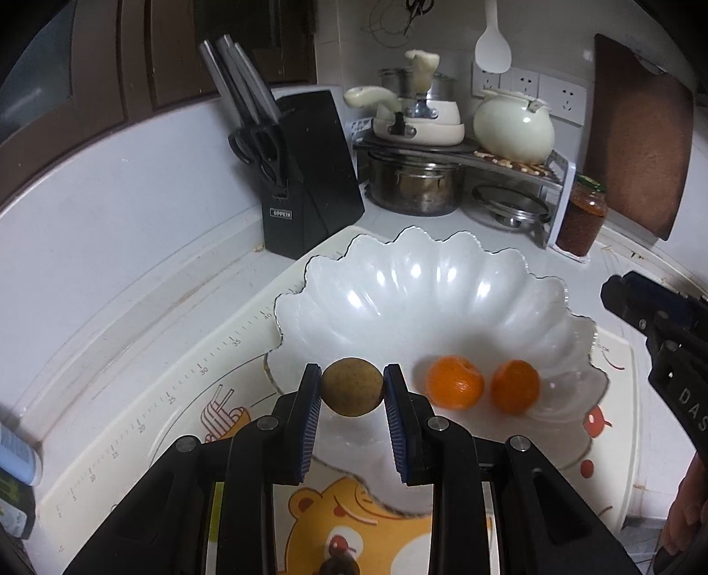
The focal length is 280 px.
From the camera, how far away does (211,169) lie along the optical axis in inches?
12.76

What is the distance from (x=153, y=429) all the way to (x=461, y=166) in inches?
23.29

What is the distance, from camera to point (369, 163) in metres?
0.499

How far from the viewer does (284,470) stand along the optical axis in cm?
5.9

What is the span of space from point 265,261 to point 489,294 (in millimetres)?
313

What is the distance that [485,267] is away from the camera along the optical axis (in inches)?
11.47

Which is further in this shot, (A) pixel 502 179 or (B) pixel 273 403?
(A) pixel 502 179

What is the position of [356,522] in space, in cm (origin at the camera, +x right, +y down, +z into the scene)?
(0.2, 16.8, 14.4)

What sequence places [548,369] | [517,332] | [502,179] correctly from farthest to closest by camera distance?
[502,179] → [517,332] → [548,369]

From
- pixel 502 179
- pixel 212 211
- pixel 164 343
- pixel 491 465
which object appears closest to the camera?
pixel 491 465

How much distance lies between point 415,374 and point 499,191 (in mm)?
461

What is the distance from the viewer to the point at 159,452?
175 millimetres

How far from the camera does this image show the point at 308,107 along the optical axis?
28.5 centimetres

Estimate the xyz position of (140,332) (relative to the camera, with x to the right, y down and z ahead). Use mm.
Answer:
(-289, 57, 286)

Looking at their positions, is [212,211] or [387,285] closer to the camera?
[387,285]

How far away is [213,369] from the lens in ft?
0.831

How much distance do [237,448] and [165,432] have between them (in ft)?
0.727

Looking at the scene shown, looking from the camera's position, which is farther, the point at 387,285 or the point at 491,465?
the point at 387,285

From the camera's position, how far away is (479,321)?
281mm

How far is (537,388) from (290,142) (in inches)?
13.81

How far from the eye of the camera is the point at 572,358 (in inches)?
7.45

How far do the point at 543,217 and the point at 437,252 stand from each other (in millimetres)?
287

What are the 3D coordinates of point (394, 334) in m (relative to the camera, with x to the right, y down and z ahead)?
(0.041, 0.047, 0.274)
